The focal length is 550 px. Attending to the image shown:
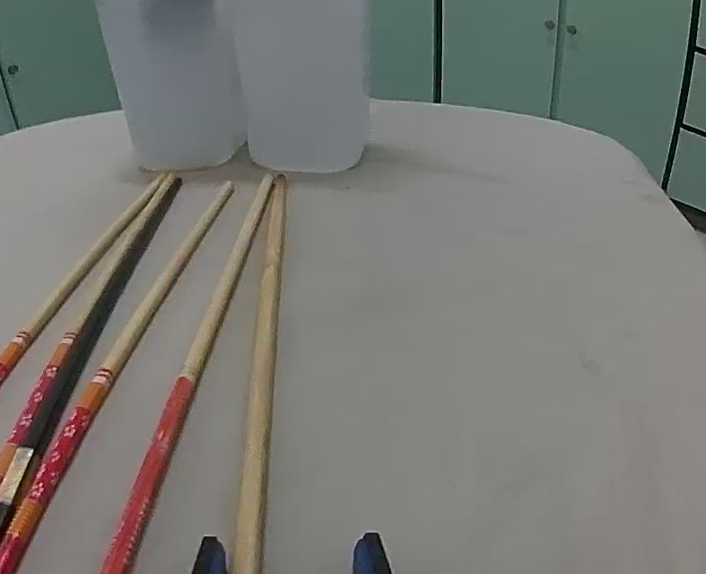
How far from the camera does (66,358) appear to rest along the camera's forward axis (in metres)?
0.175

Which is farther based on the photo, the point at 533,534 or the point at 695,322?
the point at 695,322

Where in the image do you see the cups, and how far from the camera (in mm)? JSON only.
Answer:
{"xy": [225, 71], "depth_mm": 290}

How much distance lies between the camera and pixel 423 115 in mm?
403

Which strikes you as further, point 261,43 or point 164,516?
point 261,43

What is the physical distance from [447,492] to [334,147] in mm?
214

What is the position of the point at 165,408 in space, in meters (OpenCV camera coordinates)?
(-0.056, 0.035, 0.155)

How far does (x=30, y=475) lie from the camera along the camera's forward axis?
0.440ft

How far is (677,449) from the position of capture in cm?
14.6

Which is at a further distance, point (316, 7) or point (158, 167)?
point (158, 167)

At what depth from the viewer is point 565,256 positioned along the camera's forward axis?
237 mm

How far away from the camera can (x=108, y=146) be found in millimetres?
382

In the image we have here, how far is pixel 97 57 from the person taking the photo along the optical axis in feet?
5.136

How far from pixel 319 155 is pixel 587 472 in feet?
0.725

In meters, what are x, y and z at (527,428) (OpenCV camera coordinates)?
(0.052, 0.040, 0.153)

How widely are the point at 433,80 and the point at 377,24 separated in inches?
10.07

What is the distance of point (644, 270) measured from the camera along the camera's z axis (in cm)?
23.0

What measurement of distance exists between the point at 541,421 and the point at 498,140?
252 millimetres
